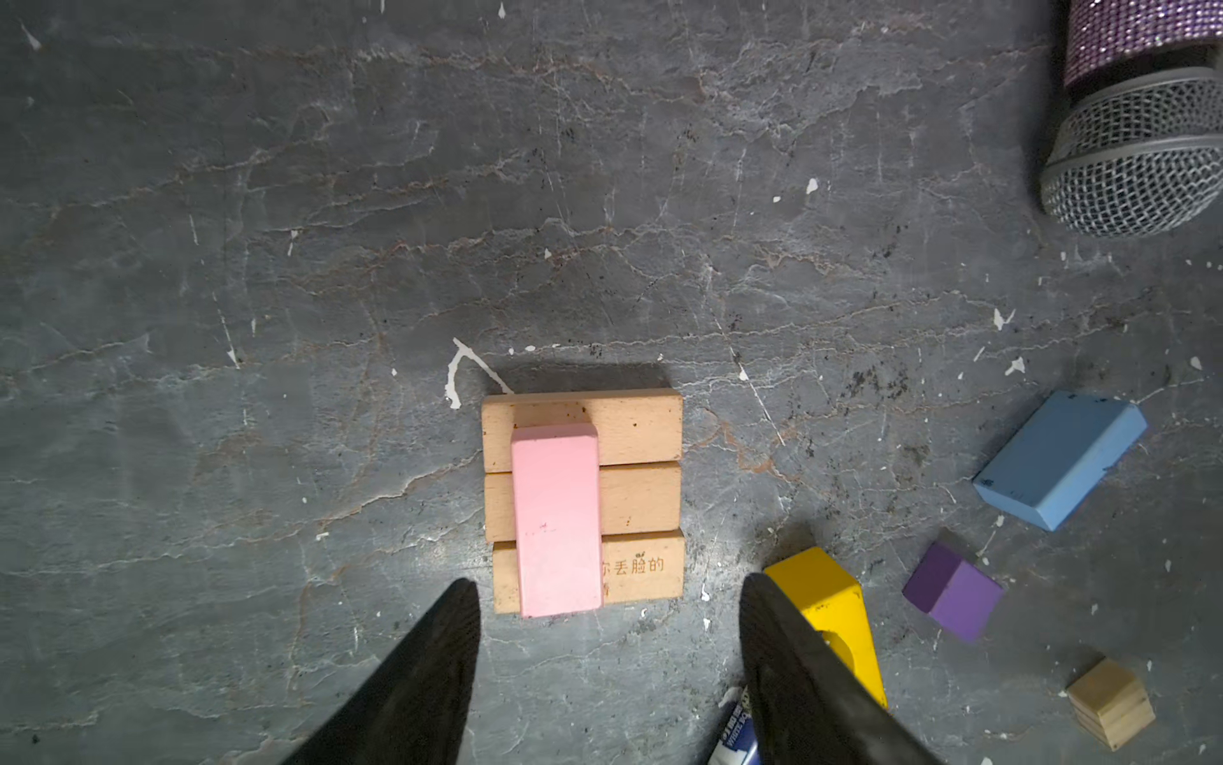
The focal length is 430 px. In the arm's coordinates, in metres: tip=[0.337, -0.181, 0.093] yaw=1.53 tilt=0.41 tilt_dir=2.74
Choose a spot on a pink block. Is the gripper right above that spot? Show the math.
Pink block: at (557, 524)
Where the gripper would land: (581, 507)
Offset right in the image ≈ -0.008 m
Offset up in the image ≈ -0.005 m
Image right, in the arm's axes = (cos(yaw), sin(yaw)) = (cos(1.53), sin(1.53)) = (0.041, 0.999)
Image up, in the arm's axes = (-sin(yaw), cos(yaw)) = (-0.999, 0.041)
Move = offset right × image right + offset up × image up = -0.008 × (0.041, 0.999) + (-0.005) × (-0.999, 0.041) = (0.005, -0.008) m
Goal = tip + move = (0.337, -0.181) + (0.005, -0.008) = (0.342, -0.189) m
Length of the move = √(0.005² + (-0.008)²) = 0.009 m
Lined up (within 0.02 m)? 0.009 < 0.02, so yes
